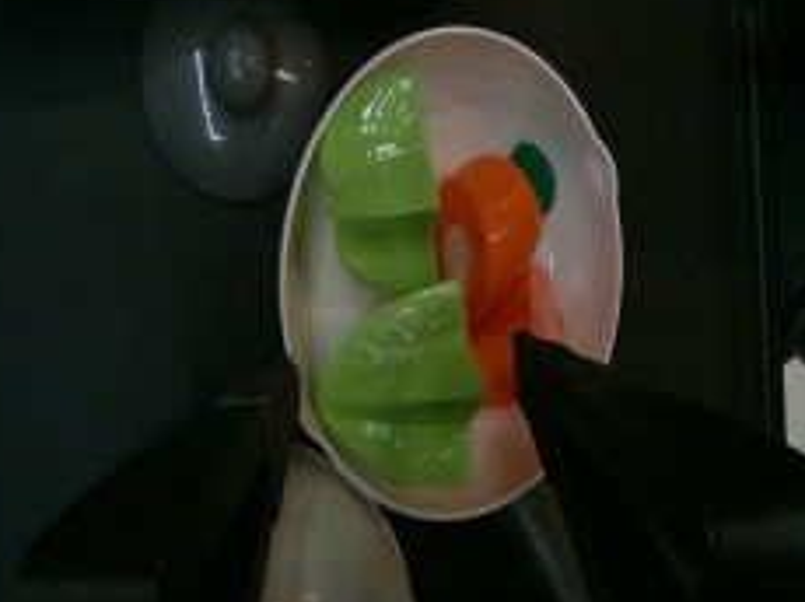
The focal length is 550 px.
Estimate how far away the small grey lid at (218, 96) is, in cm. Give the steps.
Actual size ~ 5.0 cm
Endpoints: (145, 96), (323, 96)
Apparent size = 323 - 145 = 178 px
Distance = focal length * actual size / apparent size = 550 * 5.0 / 178 = 15.4 cm
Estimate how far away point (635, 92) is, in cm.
22.7
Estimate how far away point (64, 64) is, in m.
0.153
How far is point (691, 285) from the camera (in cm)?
24.7
